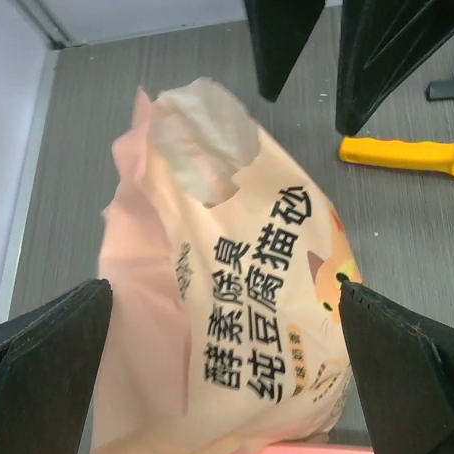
Robot, how far are your fingertips from the handle? Use cm. Answer in JSON.
Answer:
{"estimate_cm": 32.1}
how far is the bag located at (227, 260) away from the gripper tips
Use cm. Answer in JSON.
Answer:
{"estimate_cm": 10.3}
